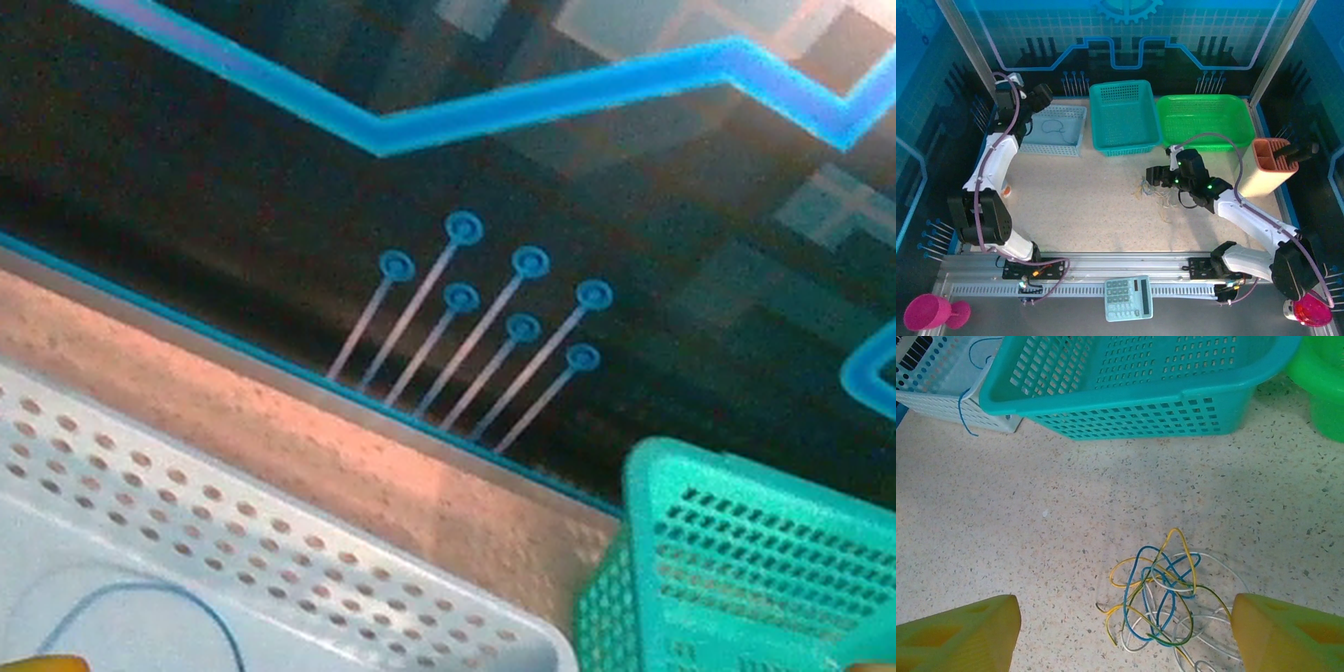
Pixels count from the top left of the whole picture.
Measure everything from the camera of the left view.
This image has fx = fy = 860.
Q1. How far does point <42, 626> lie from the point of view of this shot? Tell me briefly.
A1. About 33.0 centimetres from the camera.

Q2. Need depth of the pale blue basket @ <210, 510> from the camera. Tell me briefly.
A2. 33.5 centimetres.

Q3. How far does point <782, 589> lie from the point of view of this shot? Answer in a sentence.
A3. The camera is 47.6 centimetres from point <782, 589>.

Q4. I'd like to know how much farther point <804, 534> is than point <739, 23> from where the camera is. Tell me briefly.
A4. Looks like 12.0 centimetres.

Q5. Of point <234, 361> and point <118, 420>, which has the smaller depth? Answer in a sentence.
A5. Point <118, 420> is nearer the lens.

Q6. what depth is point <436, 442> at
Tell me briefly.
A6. About 50.7 centimetres.

